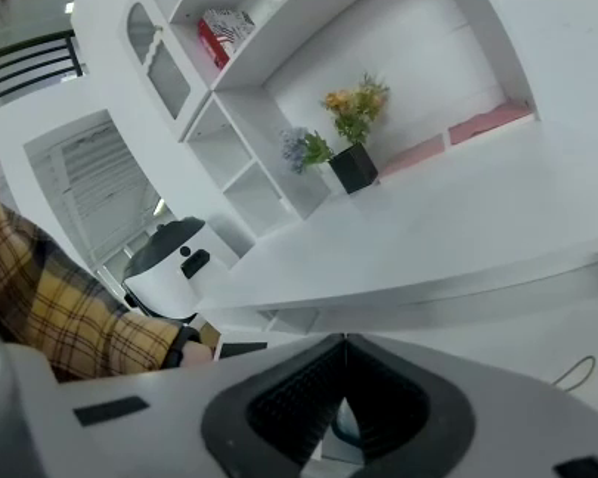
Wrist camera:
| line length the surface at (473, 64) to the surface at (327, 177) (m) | 0.617 |
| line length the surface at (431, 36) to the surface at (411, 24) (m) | 0.068 |
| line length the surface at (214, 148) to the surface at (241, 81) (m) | 0.302 |
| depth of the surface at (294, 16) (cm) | 41.8 |
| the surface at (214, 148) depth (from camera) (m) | 0.857 |
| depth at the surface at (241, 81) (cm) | 63.2 |
